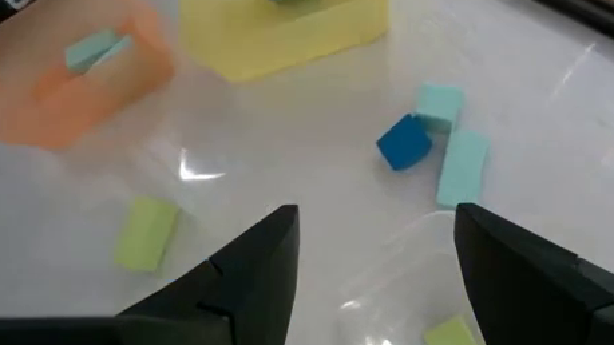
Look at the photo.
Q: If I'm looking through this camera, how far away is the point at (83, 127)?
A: 47.5 cm
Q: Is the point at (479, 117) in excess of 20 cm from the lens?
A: yep
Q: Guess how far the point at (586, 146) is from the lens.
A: 31.2 cm
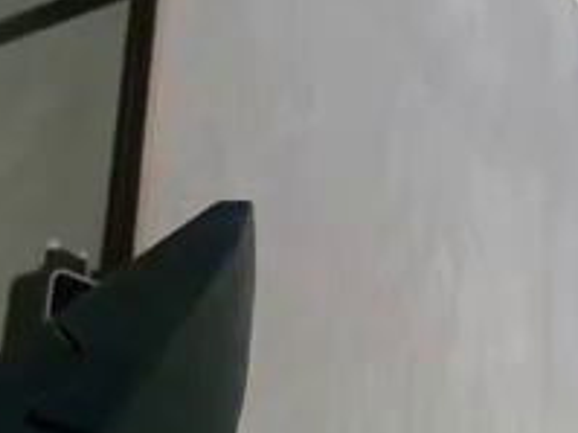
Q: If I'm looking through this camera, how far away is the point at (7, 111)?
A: 189.0 cm
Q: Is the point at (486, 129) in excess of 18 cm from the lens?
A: yep
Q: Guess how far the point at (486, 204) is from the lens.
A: 39.7 cm
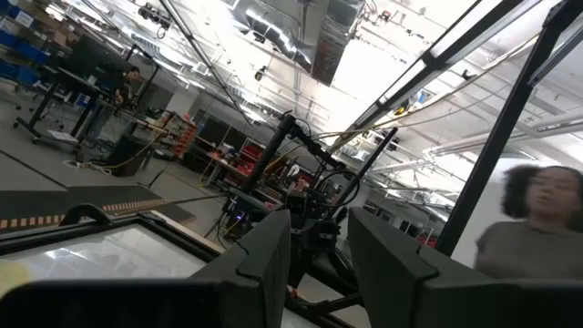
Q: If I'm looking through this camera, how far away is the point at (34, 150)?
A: 255.0 cm
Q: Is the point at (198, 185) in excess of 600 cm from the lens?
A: nope
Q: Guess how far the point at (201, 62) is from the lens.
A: 472.4 cm
